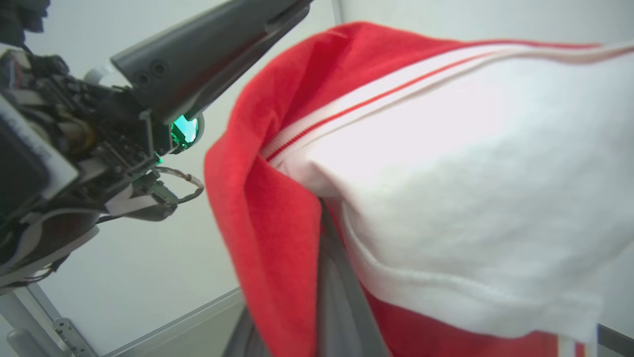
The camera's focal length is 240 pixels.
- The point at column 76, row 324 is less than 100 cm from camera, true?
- yep
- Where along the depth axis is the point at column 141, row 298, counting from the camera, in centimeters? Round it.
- 66 cm
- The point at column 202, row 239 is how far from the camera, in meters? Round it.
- 0.68 m
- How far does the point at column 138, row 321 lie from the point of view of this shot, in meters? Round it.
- 0.66 m
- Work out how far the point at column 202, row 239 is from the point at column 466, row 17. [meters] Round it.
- 0.84 m
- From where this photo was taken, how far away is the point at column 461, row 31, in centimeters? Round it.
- 52 cm
